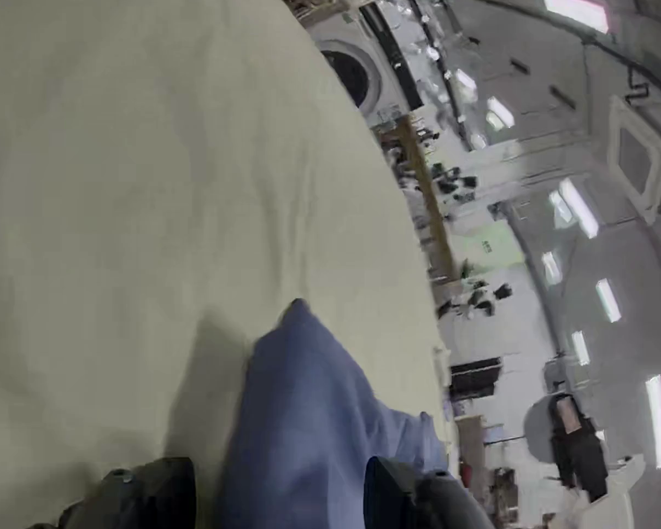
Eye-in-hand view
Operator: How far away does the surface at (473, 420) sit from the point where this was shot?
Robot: About 313.1 centimeters
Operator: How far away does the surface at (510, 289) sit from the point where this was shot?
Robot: About 394.7 centimeters
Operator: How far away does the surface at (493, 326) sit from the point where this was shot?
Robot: About 454.2 centimeters
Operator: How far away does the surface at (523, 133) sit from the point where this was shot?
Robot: About 650.4 centimeters
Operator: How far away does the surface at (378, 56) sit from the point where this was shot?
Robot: About 121.1 centimeters
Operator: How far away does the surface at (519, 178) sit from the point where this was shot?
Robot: About 627.3 centimeters
